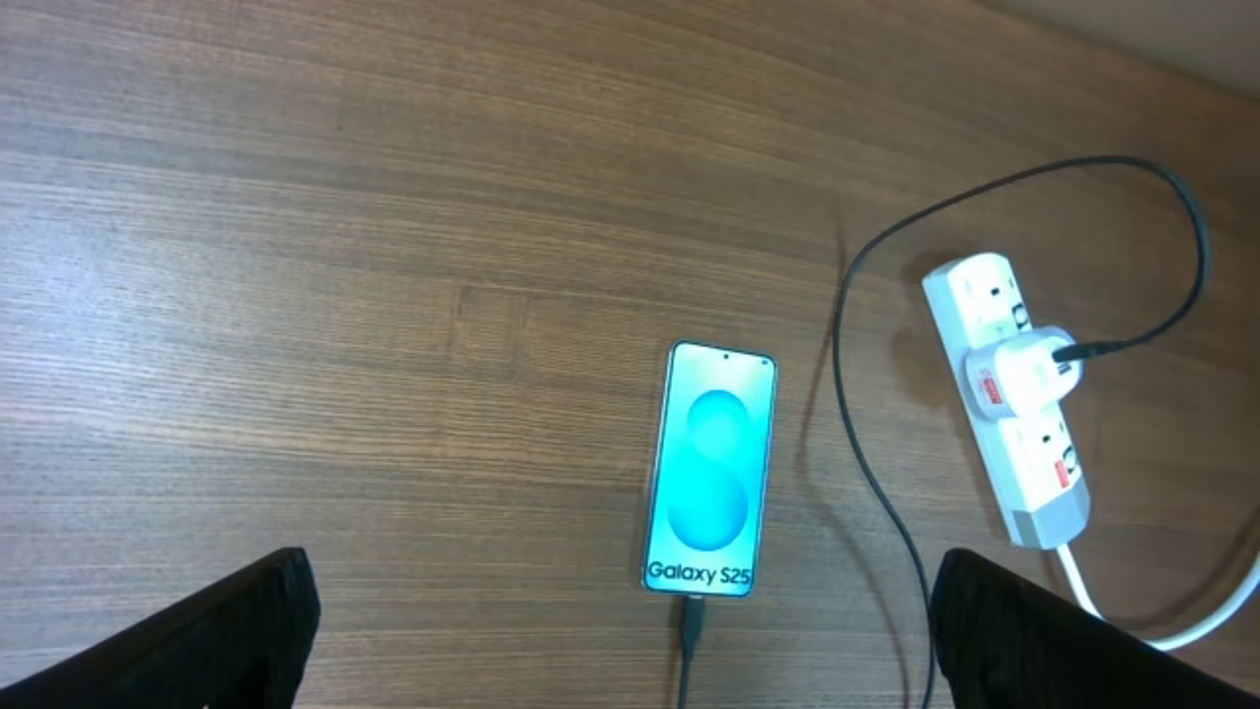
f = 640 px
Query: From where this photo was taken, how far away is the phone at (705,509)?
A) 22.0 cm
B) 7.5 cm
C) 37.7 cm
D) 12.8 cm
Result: C
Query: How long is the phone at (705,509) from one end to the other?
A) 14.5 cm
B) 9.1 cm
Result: A
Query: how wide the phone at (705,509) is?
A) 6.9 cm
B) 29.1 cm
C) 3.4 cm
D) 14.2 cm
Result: A
